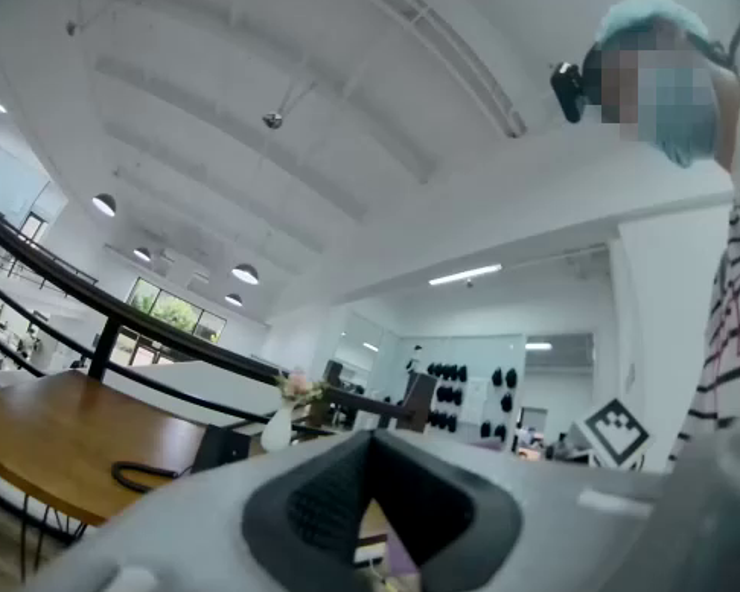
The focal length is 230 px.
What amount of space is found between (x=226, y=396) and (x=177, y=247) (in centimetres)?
498.4

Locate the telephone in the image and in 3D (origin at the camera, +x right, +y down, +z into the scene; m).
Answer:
(221, 448), at (-0.427, 0.430, 0.502)

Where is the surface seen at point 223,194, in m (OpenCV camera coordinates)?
(-2.879, -2.095, 3.958)

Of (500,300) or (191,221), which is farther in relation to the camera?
(191,221)

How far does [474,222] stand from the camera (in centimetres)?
200.0

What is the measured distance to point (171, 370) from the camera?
5.367 feet

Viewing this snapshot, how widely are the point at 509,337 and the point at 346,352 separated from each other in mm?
3058

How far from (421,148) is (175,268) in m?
6.04

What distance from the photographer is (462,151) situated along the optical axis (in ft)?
9.05

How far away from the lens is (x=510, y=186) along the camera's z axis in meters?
1.88

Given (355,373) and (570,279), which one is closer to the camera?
(570,279)

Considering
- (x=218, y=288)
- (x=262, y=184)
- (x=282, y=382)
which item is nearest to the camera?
(x=282, y=382)

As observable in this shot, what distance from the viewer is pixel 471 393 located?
3.56 m

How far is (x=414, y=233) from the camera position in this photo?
259.5 centimetres

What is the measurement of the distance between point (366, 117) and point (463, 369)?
165.13 inches

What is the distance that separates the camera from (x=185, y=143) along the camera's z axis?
3091 mm

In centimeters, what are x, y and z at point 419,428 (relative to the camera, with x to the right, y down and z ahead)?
(41.4, 107.4, 167.6)

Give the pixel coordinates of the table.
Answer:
[22, 436]

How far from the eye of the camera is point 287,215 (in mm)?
4345
